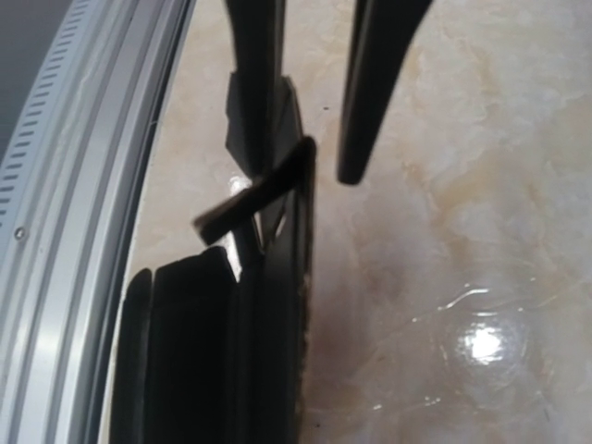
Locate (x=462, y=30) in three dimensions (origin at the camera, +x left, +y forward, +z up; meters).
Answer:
(-0.128, 0.329, 0.145)

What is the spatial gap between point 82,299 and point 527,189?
288mm

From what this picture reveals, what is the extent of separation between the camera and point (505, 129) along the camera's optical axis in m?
0.284

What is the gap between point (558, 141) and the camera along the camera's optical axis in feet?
0.896

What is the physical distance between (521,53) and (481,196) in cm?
12.6

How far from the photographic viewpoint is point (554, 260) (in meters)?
0.243

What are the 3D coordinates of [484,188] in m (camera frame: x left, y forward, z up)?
(-0.115, 0.270, 0.020)

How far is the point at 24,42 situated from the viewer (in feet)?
1.439

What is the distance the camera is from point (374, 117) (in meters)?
0.096

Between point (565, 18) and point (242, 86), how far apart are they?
33.9 centimetres

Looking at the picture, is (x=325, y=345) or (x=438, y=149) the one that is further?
(x=438, y=149)

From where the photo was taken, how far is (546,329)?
22.8 centimetres

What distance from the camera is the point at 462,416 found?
0.219m

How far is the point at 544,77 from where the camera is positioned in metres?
0.296

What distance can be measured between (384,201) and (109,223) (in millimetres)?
186

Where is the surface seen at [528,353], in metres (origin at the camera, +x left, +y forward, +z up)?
(-0.123, 0.225, -0.068)

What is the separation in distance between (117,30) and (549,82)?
371 mm

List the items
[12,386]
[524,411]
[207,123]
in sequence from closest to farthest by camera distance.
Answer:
[524,411] → [12,386] → [207,123]

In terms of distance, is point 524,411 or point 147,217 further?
point 147,217

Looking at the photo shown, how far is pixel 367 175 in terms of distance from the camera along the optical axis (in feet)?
0.952

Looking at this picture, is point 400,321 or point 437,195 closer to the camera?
point 400,321

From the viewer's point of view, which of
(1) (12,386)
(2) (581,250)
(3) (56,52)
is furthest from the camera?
(3) (56,52)

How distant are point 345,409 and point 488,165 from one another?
167mm
